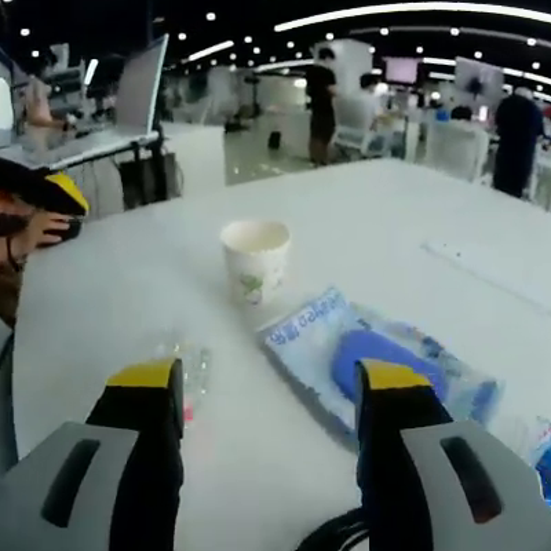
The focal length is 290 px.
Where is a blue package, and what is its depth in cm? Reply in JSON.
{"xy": [358, 345], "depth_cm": 24.0}
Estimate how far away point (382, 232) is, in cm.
47.4
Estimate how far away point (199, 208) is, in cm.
58.2
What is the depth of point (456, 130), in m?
1.818
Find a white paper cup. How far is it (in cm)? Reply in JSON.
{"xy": [248, 261], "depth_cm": 26.8}
